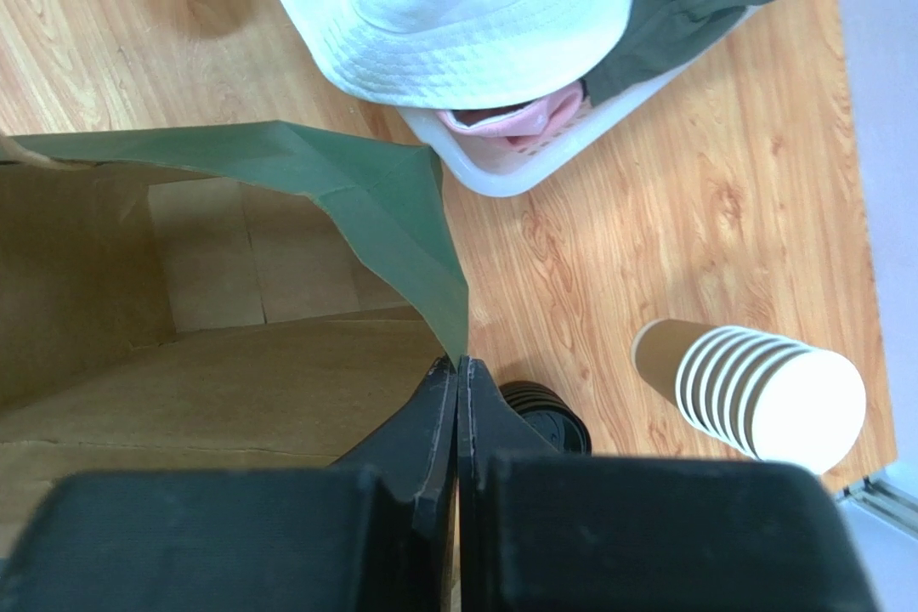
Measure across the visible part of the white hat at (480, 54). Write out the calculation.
Actual size ≈ 16.4 cm
Opposite edges: (312, 54), (605, 54)
Apparent size = 605 - 312 = 293 px
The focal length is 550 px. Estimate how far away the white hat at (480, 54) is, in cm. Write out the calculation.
Depth = focal length * actual size / apparent size = 550 * 16.4 / 293 = 30.8 cm
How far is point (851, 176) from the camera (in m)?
0.537
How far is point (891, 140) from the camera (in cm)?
50.0
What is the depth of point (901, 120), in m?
0.485
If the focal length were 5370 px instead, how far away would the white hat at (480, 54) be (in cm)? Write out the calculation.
Depth = focal length * actual size / apparent size = 5370 * 16.4 / 293 = 300.6 cm
